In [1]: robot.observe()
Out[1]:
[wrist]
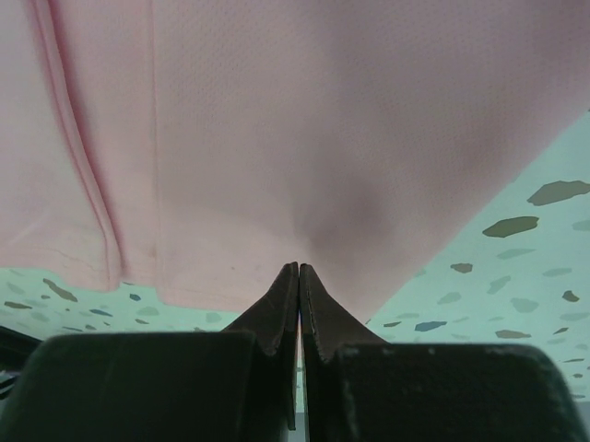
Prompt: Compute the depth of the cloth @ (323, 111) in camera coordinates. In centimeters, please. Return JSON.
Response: {"value_cm": 11.2}

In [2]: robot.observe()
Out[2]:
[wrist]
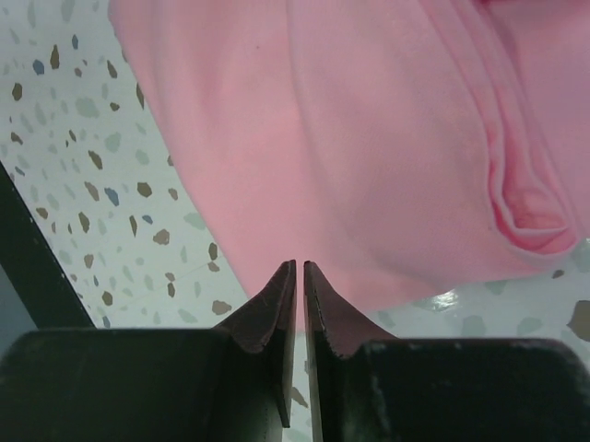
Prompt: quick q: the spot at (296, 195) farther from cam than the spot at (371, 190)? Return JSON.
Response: {"value": true}

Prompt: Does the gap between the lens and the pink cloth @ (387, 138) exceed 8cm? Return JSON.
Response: {"value": true}

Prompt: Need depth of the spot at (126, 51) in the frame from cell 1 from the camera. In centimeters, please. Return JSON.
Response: {"value_cm": 10.5}

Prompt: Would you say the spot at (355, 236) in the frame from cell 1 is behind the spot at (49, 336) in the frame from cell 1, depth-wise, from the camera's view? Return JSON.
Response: {"value": false}

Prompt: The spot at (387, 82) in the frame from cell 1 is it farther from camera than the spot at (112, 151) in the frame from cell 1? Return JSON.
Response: {"value": false}

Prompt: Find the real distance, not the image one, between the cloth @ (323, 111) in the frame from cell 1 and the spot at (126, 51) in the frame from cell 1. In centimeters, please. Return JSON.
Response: {"value_cm": 6.0}

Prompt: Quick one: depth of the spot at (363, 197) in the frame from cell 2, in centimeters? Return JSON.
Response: {"value_cm": 16.1}

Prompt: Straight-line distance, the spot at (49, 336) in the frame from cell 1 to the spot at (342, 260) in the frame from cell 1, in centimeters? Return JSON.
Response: {"value_cm": 29.9}

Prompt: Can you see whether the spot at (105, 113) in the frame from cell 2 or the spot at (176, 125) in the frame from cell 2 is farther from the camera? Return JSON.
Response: {"value": "spot at (105, 113) in the frame from cell 2"}

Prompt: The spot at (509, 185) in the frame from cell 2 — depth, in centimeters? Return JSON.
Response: {"value_cm": 13.3}

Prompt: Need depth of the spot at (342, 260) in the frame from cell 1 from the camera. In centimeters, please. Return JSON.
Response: {"value_cm": 16.9}

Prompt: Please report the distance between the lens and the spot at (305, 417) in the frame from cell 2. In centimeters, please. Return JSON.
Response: {"value_cm": 26.8}

